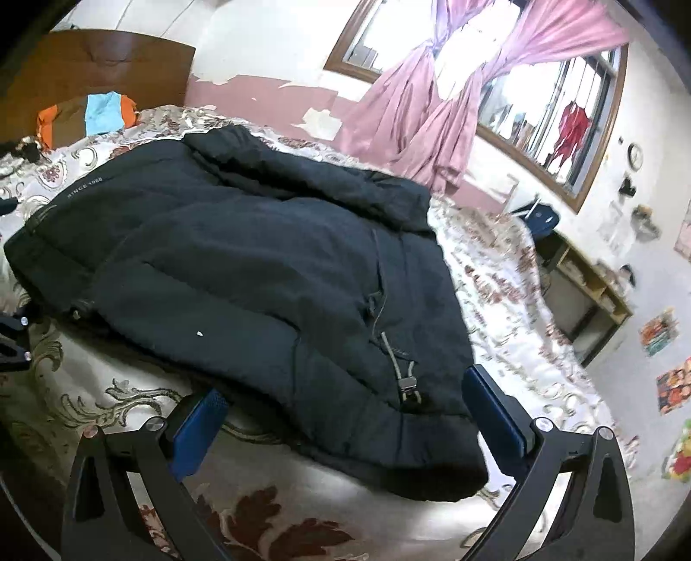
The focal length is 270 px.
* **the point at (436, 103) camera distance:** 1105mm
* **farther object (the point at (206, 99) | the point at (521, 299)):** The point at (206, 99)
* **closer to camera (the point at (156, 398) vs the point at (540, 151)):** The point at (156, 398)
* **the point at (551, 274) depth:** 1082mm
